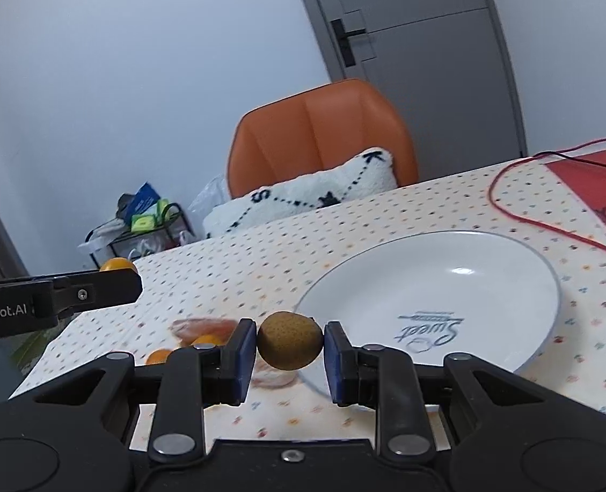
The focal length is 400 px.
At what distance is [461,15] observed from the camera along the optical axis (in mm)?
1540

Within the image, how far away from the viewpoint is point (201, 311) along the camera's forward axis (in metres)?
0.458

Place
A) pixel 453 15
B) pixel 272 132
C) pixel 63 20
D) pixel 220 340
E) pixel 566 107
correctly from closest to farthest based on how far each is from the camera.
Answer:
1. pixel 220 340
2. pixel 272 132
3. pixel 566 107
4. pixel 453 15
5. pixel 63 20

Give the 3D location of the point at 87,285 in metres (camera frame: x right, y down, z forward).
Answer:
(-0.098, 0.018, 0.163)

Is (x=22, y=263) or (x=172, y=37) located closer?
(x=172, y=37)

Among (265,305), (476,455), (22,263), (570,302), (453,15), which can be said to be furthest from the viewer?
(22,263)

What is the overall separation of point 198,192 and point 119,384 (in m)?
2.165

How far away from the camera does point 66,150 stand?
2.127 m

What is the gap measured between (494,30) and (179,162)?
1.771 meters

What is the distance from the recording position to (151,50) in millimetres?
1806

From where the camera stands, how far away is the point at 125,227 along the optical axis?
210.9 centimetres

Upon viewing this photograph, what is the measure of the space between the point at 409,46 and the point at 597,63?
37.81 inches

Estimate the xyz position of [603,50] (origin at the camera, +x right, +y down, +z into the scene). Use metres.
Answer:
(0.866, -0.548, 0.798)

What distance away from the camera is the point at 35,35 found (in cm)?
178.9

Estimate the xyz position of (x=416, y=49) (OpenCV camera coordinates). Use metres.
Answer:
(0.534, -0.913, 1.657)

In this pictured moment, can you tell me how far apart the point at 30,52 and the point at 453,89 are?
2.454 metres

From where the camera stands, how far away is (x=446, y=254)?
0.349 m

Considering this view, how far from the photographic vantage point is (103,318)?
1.727 feet

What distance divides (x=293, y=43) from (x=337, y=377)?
1911 mm

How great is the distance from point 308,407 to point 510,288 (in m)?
0.180

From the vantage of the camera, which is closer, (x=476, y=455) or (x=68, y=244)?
(x=476, y=455)

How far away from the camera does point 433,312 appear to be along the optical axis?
0.315 m

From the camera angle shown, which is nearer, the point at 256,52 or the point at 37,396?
the point at 37,396
